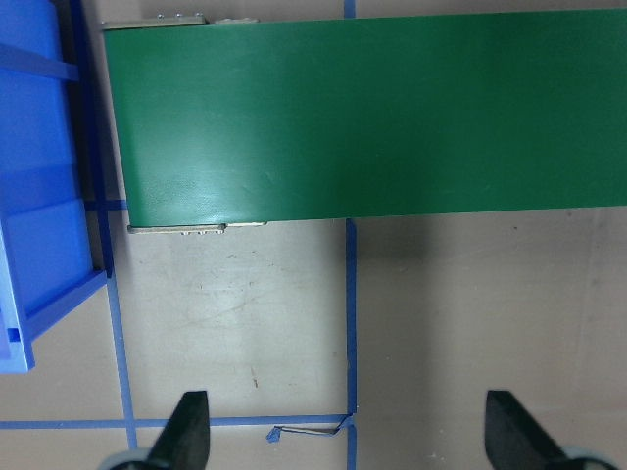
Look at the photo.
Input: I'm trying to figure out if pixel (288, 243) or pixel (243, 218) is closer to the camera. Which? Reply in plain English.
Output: Pixel (243, 218).
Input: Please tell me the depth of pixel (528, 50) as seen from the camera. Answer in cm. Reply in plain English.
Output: Looks like 35.6 centimetres.
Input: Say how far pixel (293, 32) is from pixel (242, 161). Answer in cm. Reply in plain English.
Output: Around 10.6 centimetres, point to point.
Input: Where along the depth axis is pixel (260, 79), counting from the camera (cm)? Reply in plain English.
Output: 35.9 centimetres or so.
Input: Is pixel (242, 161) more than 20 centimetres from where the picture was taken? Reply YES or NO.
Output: YES
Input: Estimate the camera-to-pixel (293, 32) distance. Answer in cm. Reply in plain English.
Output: The depth is 35.2 centimetres.
